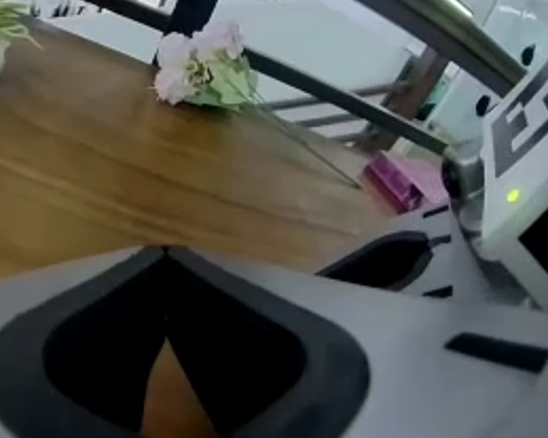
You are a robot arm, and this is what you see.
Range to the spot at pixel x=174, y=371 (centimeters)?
15.8 cm
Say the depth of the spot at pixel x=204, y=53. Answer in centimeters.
30.2 cm
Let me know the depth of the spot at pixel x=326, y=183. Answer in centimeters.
39.4 cm
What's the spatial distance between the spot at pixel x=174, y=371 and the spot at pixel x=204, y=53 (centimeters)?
28.9 cm
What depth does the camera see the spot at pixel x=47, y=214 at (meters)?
0.157 m
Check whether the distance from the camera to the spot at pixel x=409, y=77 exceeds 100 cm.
Yes
